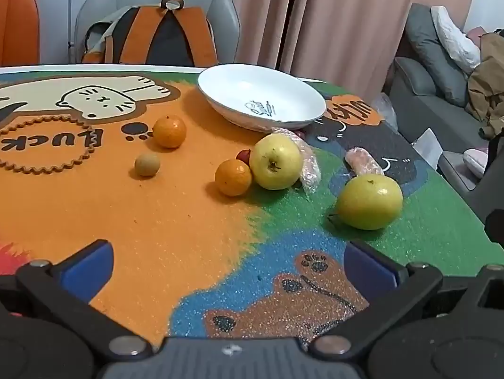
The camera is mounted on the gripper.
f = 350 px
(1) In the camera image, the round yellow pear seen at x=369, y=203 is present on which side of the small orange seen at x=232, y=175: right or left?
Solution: right
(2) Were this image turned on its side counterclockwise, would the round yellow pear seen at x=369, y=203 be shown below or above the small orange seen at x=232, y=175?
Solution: above
